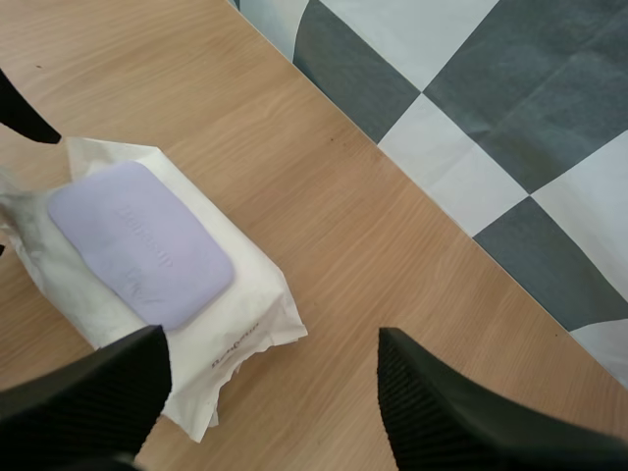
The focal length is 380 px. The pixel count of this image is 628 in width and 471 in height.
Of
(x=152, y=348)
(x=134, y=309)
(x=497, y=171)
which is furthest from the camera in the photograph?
(x=497, y=171)

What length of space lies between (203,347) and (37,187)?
201 millimetres

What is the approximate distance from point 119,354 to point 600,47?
389 mm

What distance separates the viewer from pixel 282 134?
408 mm

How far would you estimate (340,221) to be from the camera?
0.39 meters

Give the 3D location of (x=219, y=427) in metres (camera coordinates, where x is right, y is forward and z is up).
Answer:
(-0.071, 0.277, -0.138)

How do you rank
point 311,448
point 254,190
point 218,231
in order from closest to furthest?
point 218,231 → point 311,448 → point 254,190

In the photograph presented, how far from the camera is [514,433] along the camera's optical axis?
58mm

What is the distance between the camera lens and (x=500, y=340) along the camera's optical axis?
15.63 inches

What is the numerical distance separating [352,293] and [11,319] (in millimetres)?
265

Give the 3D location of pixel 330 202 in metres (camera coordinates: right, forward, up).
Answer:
(0.014, 0.394, 0.038)

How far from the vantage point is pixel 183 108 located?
0.38 meters

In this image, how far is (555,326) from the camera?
1.418 feet

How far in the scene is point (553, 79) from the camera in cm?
32.9

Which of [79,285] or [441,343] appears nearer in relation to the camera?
[79,285]

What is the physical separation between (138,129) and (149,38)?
119 millimetres

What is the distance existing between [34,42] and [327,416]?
427mm

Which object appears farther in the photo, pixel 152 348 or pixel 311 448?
pixel 311 448

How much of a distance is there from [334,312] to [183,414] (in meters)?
0.15

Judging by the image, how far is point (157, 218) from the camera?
9.67 inches

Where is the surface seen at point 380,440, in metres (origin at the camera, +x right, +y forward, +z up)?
(0.053, 0.312, -0.166)

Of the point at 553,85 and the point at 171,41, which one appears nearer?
the point at 553,85

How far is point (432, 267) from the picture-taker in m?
0.41
